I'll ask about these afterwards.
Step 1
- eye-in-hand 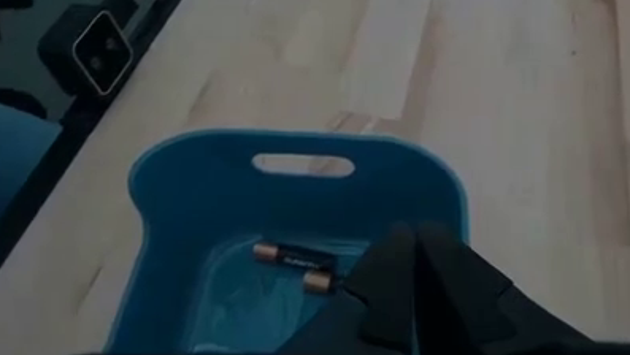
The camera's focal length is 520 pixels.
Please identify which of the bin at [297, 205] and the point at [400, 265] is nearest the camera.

the point at [400, 265]

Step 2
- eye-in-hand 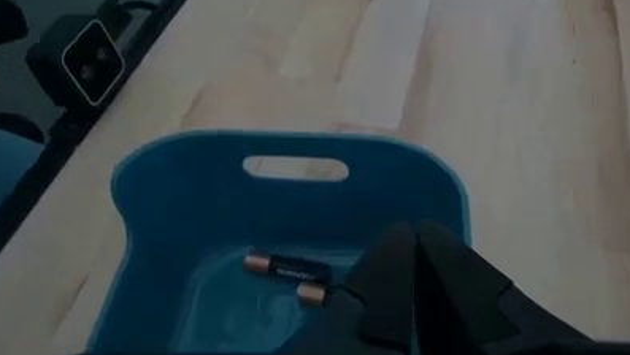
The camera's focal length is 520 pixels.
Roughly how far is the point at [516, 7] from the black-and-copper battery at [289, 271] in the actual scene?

0.273 metres

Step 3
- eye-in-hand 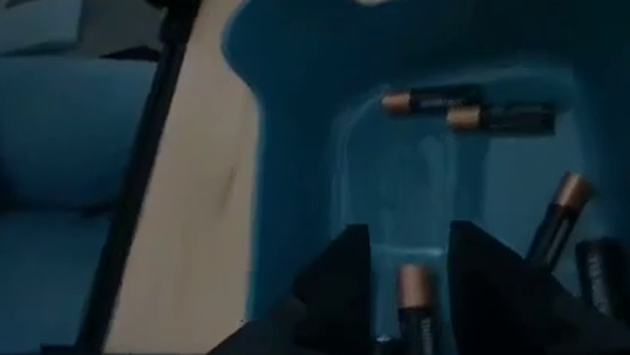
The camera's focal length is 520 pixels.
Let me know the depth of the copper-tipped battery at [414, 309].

0.199 metres

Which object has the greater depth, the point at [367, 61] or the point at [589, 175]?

the point at [367, 61]

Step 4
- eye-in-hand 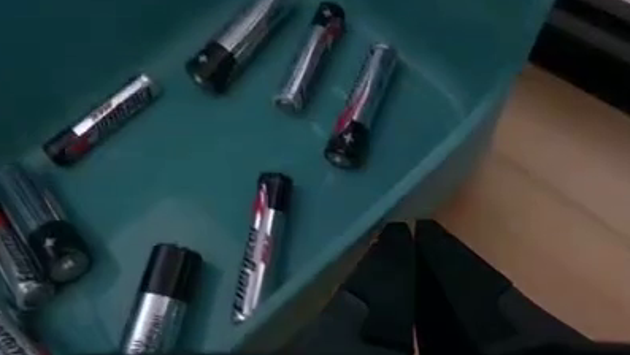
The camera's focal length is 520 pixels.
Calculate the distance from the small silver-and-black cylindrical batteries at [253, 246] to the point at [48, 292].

0.066 metres

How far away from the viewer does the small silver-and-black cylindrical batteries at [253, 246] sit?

0.151 metres

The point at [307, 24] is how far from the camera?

0.192 metres

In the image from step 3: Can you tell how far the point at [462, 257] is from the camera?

0.087 metres

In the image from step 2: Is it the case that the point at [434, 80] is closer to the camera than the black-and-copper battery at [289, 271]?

no

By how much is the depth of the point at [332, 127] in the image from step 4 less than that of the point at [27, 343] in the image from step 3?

0.289 metres

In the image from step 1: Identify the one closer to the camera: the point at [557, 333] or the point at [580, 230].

the point at [557, 333]

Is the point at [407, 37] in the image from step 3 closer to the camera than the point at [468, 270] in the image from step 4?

no

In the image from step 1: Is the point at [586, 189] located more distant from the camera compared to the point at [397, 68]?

no

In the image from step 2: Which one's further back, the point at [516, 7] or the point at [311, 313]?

the point at [516, 7]

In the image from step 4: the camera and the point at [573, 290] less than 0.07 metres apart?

no

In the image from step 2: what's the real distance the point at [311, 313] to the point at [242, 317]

0.034 metres

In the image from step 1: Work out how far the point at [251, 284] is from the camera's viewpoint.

0.277 metres

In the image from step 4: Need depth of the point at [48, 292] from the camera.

0.164 metres

